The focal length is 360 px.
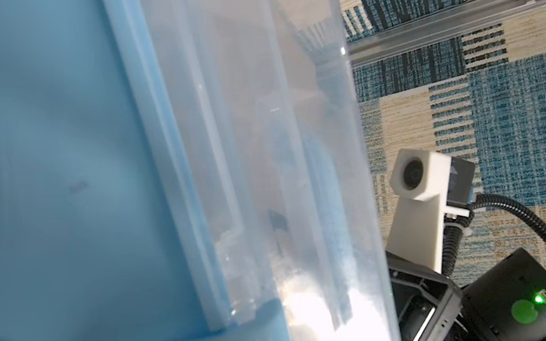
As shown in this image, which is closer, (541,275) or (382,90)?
(541,275)

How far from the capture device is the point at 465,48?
0.615m

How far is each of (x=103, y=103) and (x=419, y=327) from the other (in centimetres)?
17.9

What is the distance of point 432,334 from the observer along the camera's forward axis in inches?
7.34

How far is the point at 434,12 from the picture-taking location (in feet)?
2.040

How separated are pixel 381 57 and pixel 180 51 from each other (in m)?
0.659

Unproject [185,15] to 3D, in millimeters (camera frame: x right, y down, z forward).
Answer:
(-19, -32, 86)

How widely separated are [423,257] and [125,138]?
20.9 centimetres

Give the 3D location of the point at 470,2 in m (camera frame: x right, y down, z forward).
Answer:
(0.320, -0.251, 0.599)

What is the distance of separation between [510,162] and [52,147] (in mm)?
632

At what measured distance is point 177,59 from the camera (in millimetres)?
84

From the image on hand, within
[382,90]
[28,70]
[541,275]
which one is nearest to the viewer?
[28,70]

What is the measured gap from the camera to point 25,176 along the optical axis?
77 millimetres

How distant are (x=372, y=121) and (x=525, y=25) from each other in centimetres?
26.9

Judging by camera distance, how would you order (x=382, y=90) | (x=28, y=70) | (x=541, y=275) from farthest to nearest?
1. (x=382, y=90)
2. (x=541, y=275)
3. (x=28, y=70)

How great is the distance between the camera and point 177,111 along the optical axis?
0.273ft

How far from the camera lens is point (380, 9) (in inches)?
24.08

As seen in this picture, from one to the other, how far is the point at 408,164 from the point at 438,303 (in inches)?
3.81

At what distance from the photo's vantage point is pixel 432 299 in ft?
0.603

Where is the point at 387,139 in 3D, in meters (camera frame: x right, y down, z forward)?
(0.208, -0.051, 0.656)

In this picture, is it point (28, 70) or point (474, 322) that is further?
point (474, 322)

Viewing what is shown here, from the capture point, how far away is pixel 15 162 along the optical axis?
3.04 inches

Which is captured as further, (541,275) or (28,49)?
(541,275)
